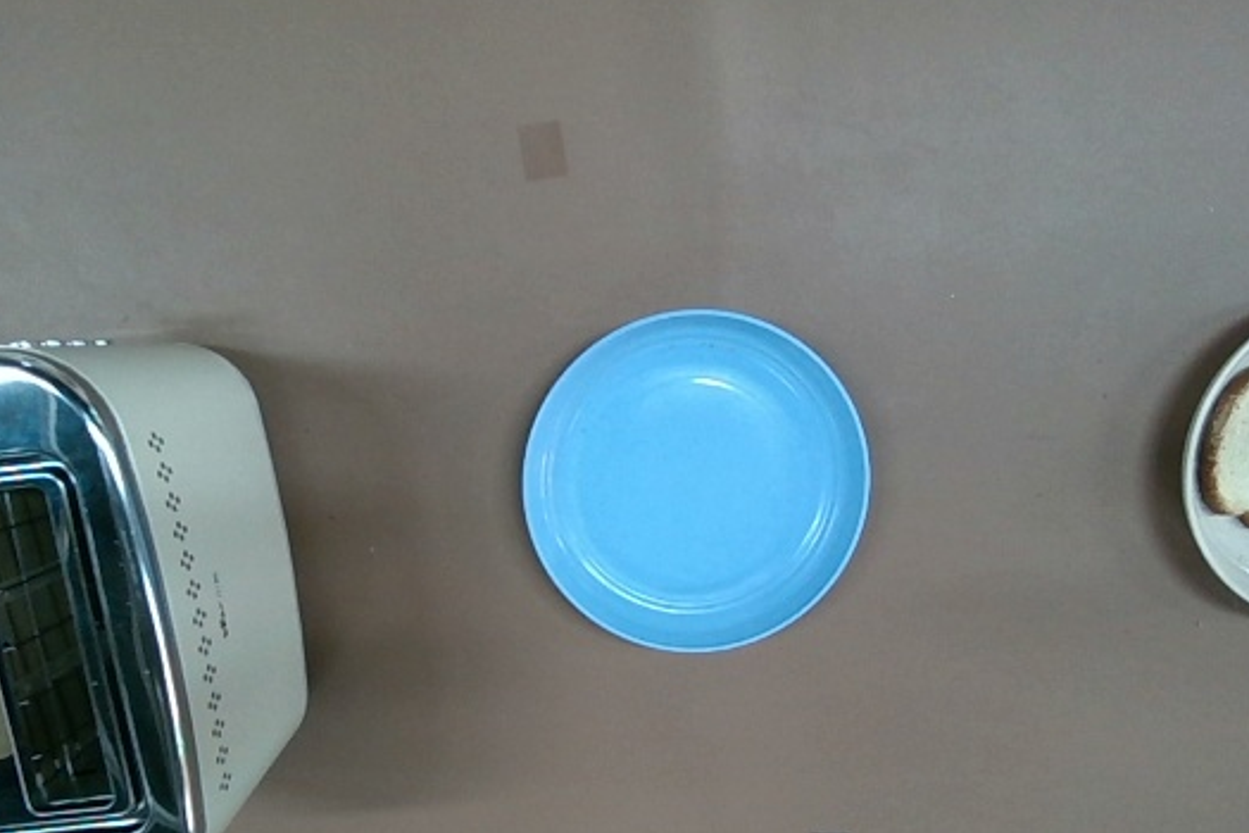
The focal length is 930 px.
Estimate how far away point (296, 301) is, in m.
0.524
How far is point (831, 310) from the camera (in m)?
0.533
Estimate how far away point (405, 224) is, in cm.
51.8
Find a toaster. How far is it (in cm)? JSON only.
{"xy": [98, 477], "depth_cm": 36.0}
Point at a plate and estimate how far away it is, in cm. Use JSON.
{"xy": [695, 462], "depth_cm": 54.0}
